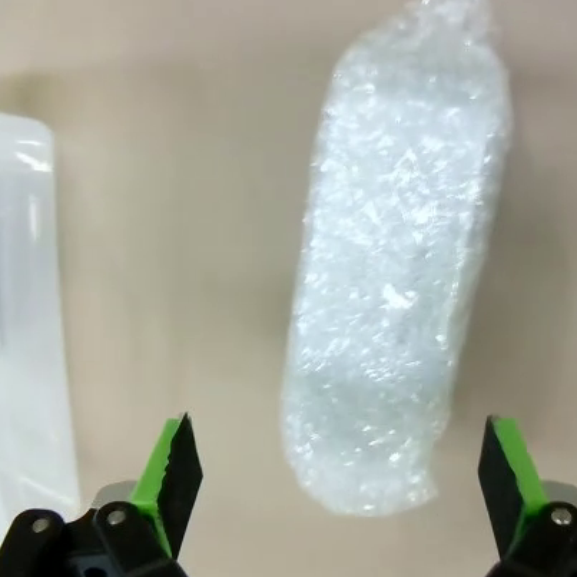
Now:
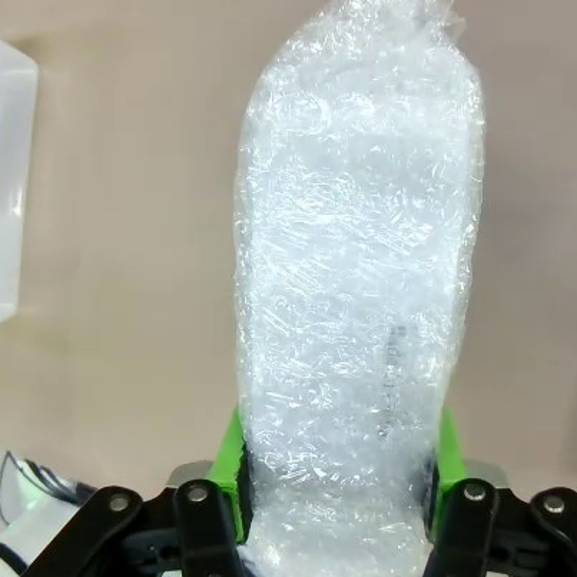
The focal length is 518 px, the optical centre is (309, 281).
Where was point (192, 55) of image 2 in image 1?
hidden
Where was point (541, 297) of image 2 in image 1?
out of view
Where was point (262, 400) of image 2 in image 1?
moved
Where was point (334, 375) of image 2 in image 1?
moved
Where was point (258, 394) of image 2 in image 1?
moved
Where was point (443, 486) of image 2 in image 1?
on the gripper
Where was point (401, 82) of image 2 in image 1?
moved
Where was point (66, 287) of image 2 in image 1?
hidden
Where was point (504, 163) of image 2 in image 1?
out of view
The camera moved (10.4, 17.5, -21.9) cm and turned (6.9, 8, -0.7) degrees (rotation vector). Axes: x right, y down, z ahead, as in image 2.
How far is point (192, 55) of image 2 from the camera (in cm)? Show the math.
Same point in image 1: hidden, so can't triangulate
Estimated depth ~ 44.5 cm
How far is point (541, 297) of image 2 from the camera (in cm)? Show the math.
Same point in image 1: out of view, so can't triangulate
Estimated depth ~ 39.8 cm
